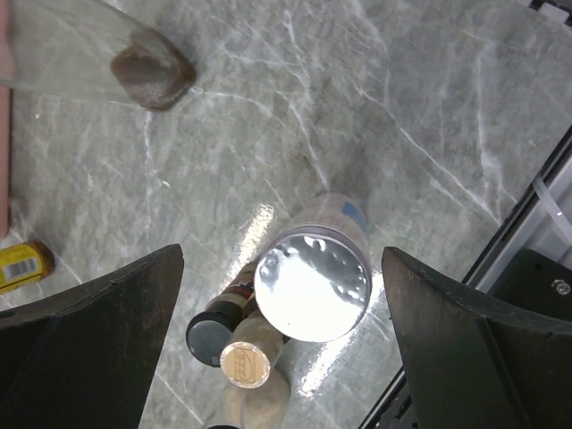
Tell me by how much the spot at <521, 290> is farther from the camera than the spot at <427, 320>. No need to be exact. Say it as you would aloud. Nineteen centimetres
What is the depth value of the spot at <522, 90>? No need to be exact. Say it as you would aloud. Twenty-seven centimetres
Tell me how far into the scene the spot at <478, 130> sits, measured from the camera. No need to be exact. Say it as you would aloud. Twenty-eight centimetres
What distance separates the spot at <522, 90> from the spot at <521, 290>? No need to be exact. Say it as you would aloud. Sixteen centimetres
How far into the scene is the spot at <88, 173>, counting from the camera? No need to be exact. Say it as you would aloud. Thirty-five centimetres
